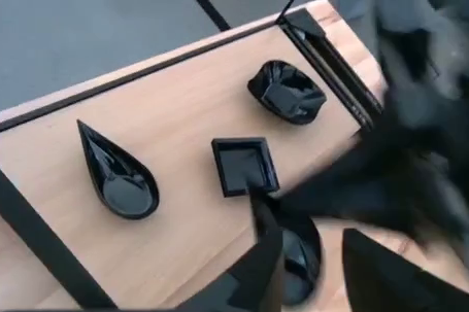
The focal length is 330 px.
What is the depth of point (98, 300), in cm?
15.2
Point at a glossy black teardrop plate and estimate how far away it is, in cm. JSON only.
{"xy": [123, 179], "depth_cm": 29.2}
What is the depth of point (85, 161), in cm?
29.6
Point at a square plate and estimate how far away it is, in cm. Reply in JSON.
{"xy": [242, 156], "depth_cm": 36.1}
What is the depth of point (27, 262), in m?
0.288
